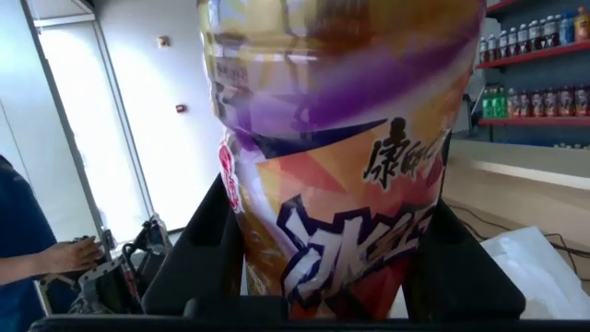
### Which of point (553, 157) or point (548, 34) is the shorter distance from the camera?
For point (553, 157) versus point (548, 34), closer to the camera is point (553, 157).

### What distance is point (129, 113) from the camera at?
Point (129, 113) appears at a camera distance of 3.01 metres.

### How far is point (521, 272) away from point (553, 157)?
The distance separating point (521, 272) and point (553, 157) is roughly 0.29 metres.

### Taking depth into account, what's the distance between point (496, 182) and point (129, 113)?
The vector from point (496, 182) to point (129, 113) has a length of 3.19 metres.

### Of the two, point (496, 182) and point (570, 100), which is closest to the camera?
Of point (496, 182) and point (570, 100), nearest the camera position is point (496, 182).

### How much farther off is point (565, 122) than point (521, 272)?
The distance from the camera to point (565, 122) exceeds that to point (521, 272) by 1.40 metres.

